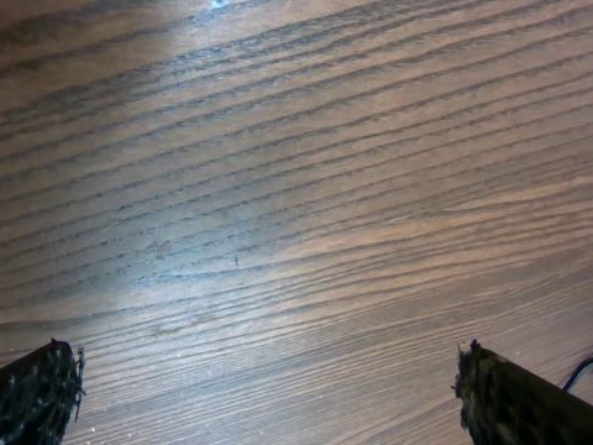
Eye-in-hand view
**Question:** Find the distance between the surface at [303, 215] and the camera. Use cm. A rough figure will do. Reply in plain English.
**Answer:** Roughly 18 cm from the viewpoint.

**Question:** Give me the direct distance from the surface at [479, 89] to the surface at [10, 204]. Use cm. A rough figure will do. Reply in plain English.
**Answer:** Estimated: 19 cm.

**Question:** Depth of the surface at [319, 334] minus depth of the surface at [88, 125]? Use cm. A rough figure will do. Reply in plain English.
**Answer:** Approximately 9 cm.

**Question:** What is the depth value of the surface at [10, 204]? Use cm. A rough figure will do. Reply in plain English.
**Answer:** 14 cm.

